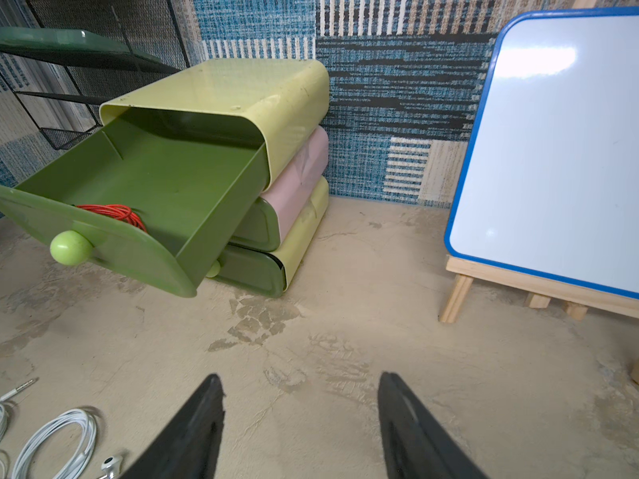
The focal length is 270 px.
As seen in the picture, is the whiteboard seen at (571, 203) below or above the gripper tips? Above.
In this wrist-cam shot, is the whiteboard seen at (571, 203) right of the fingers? Yes.
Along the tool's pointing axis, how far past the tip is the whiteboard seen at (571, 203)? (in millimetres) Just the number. 174
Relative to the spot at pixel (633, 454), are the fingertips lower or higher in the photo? Higher.
